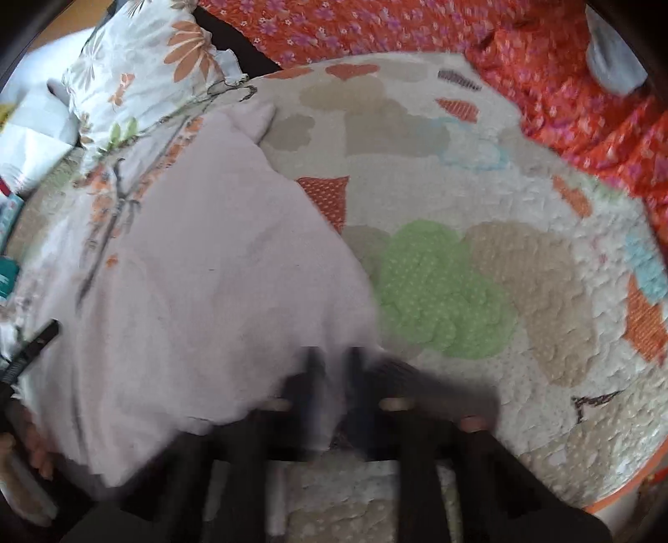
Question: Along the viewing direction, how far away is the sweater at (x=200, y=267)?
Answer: Somewhere near 15.5 cm.

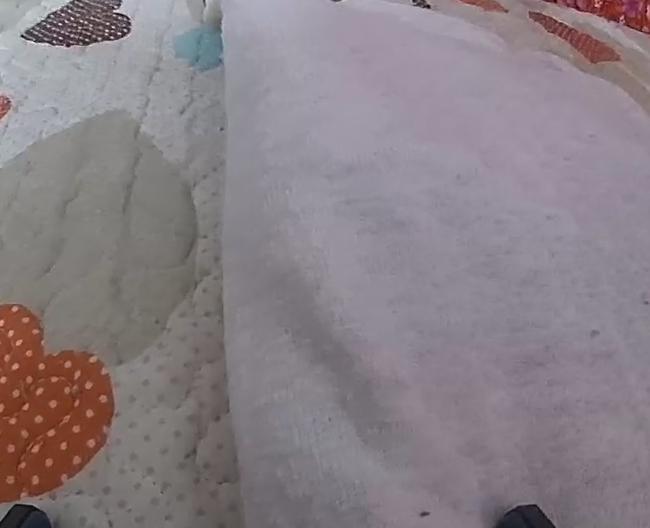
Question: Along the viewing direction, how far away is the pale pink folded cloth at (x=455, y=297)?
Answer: Somewhere near 10.9 cm.

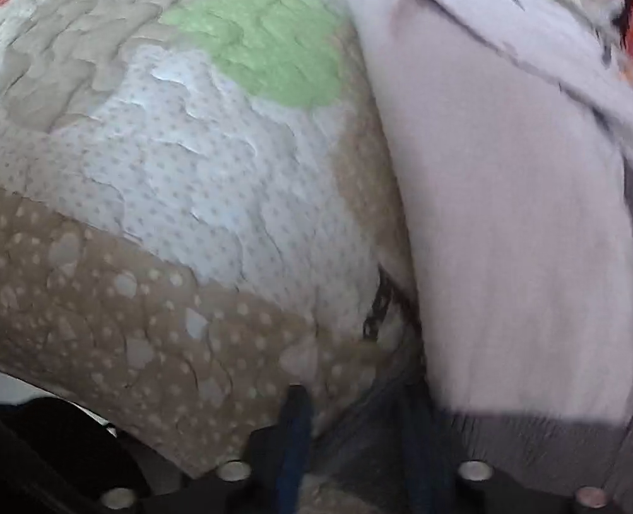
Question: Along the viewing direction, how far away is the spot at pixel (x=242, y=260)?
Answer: Somewhere near 12.4 cm.

